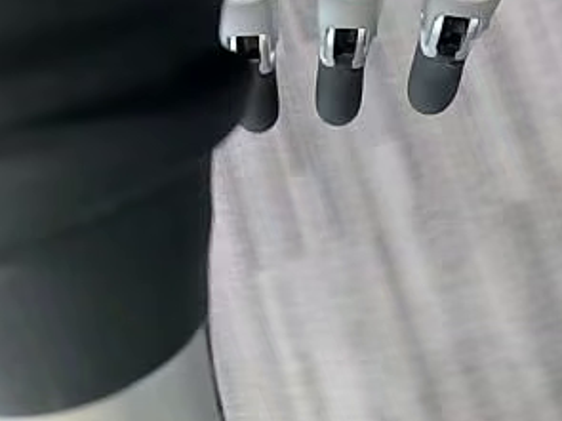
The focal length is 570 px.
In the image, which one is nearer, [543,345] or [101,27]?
[101,27]

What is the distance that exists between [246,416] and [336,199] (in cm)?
31.2

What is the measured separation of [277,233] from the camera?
71.8 cm

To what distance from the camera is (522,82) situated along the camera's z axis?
0.556 m

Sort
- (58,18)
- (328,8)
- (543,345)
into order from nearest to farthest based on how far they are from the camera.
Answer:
(58,18), (328,8), (543,345)

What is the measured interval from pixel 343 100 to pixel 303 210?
1.675 feet

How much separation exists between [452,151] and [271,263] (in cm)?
26.5

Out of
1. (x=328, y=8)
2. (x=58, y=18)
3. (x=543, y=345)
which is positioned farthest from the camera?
(x=543, y=345)

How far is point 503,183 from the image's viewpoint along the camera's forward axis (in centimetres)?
57.5

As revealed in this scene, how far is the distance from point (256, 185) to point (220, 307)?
0.565 feet

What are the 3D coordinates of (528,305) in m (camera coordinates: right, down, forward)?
(0.248, 0.095, 0.574)

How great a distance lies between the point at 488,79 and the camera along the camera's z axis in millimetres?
572

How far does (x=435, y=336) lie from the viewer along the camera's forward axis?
2.058 ft

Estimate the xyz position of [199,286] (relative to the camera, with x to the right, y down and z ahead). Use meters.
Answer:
(-0.010, 0.009, 0.070)

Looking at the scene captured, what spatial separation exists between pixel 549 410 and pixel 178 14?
0.626 metres

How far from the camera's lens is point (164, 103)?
2.20 inches

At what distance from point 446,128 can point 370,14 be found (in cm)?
47.2

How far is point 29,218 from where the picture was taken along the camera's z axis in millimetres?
51

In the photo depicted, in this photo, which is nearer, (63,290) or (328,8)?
(63,290)

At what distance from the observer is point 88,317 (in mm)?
59

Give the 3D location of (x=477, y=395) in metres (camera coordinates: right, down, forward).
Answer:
(0.206, 0.192, 0.610)

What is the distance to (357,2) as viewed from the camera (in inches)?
5.72
